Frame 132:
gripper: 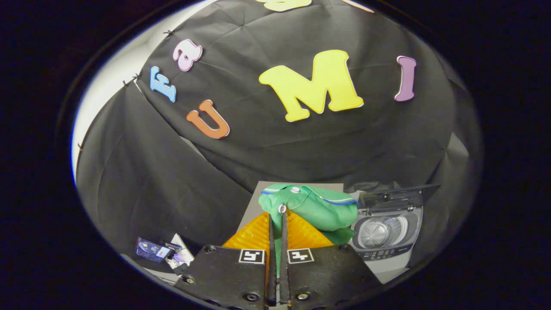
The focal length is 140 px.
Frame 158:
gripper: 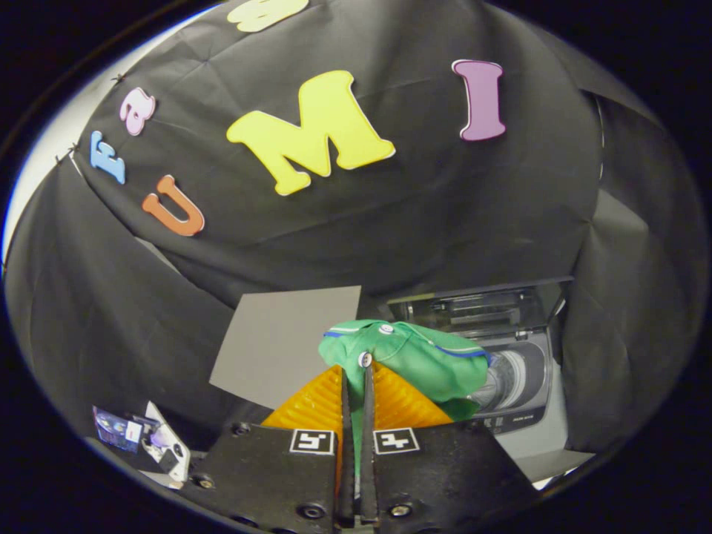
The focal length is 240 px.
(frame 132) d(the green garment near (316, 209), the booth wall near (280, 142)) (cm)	65.7
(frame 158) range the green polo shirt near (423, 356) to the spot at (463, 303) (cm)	31.1
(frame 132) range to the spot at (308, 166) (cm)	95.8
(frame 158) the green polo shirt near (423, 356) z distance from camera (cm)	13.1
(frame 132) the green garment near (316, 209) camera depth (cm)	13.1
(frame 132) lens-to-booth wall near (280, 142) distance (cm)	76.8
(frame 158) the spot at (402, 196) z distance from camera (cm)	64.2
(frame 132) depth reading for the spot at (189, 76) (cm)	42.7
